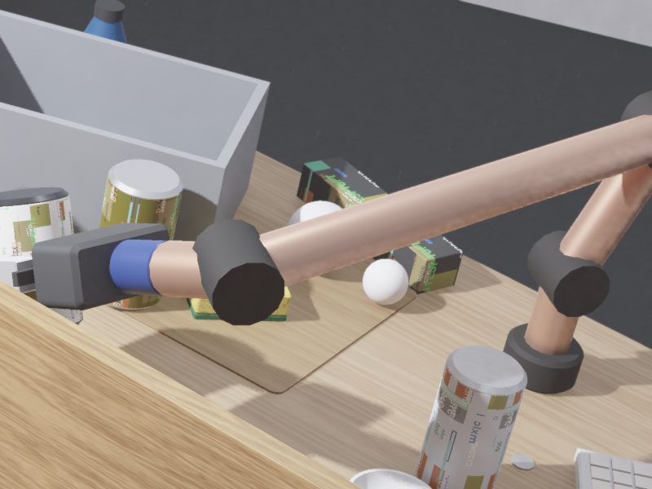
**Which sits closer to the camera, the can near [471, 419] or the ball near [385, 281], in this frame? Format: JSON**
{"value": "can"}

**From this vantage point, how far off is the coin near [522, 462] (meters)? Format: JSON**
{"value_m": 1.66}

**So how much further back is pixel [509, 222] than pixel [555, 331], then (meters)? Format: JSON**
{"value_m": 2.09}

**In this image, which is closer: pixel [645, 266] or pixel [88, 113]? Format: JSON**
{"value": "pixel [88, 113]"}

